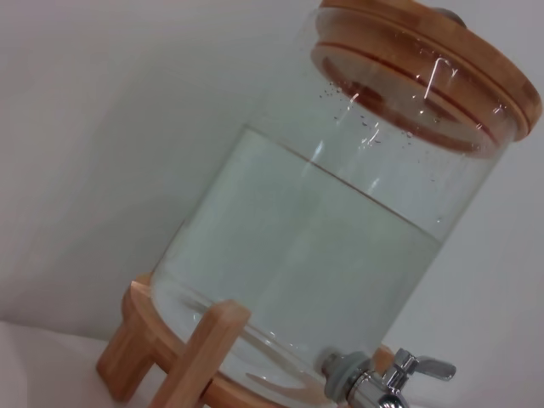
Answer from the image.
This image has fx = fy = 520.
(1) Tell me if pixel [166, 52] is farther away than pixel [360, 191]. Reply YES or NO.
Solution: YES
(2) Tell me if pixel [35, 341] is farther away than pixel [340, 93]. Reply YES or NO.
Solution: YES
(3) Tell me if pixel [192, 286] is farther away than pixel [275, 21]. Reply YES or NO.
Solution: NO
